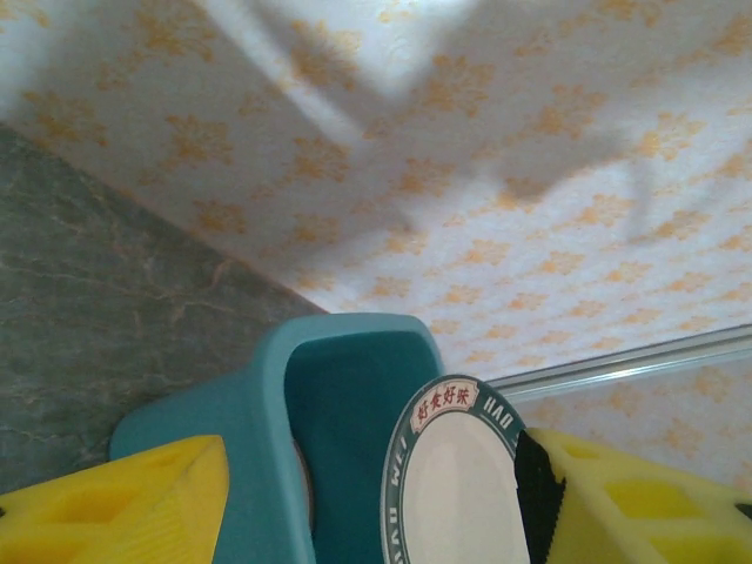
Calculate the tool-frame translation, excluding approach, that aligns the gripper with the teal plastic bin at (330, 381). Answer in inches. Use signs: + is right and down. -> -1.7, 8.0
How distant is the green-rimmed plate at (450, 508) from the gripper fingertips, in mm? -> 238
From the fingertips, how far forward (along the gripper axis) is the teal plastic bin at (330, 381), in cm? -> 28.5
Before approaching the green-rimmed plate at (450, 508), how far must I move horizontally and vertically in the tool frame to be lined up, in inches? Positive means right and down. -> 1.9, 7.5
